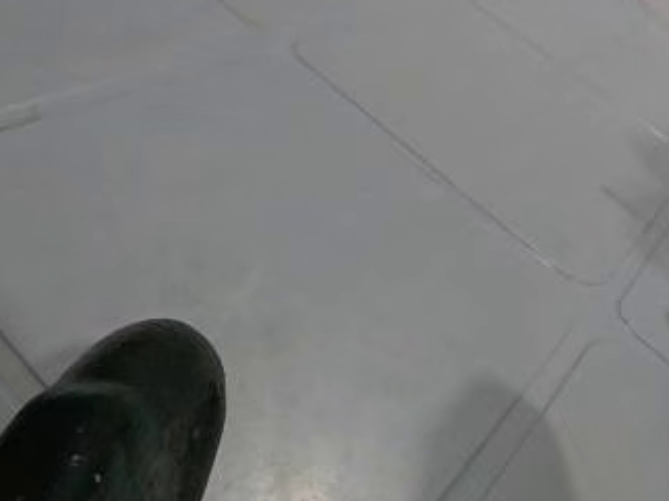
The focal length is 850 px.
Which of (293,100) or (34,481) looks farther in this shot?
(293,100)

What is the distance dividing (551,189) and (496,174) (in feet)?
0.053

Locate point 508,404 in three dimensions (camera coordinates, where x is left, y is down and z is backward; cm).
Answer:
(-3.1, 2.7, -14.6)

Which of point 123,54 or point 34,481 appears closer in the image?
point 34,481

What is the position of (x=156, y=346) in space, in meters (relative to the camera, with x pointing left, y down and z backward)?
(0.019, 0.010, -0.092)

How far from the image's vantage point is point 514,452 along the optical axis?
0.448 ft

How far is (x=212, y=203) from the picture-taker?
166mm

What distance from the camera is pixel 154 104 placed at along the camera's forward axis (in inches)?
7.43

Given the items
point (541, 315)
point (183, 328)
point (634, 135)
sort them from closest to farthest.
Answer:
point (183, 328)
point (541, 315)
point (634, 135)

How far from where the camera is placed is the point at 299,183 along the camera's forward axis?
182mm

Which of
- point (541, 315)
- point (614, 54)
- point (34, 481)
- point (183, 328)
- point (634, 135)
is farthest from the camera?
point (614, 54)

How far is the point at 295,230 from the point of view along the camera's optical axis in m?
0.168

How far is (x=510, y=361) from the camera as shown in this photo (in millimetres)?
156

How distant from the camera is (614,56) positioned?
0.321 meters

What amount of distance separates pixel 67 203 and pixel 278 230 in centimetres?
3.8

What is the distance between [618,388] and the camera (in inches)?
6.25

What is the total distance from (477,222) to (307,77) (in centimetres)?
6.3

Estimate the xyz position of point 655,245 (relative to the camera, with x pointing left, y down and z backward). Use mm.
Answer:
(-83, -1, -209)

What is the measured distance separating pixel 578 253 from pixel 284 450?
101 mm

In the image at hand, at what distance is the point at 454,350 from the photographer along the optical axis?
0.503 feet

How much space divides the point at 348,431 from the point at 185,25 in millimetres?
134

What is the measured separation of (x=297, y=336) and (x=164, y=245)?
1.16 inches
